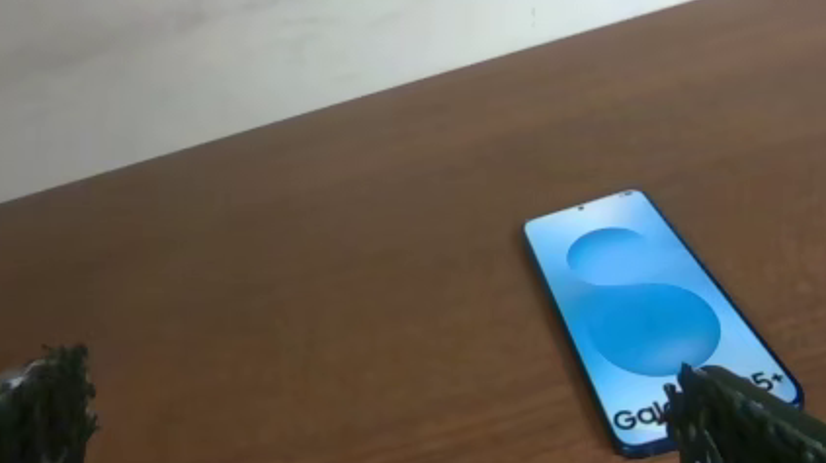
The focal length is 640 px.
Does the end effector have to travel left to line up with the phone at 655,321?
no
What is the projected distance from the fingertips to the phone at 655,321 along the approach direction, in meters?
0.161 m
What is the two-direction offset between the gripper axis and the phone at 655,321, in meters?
0.121 m to the right; 0.119 m down
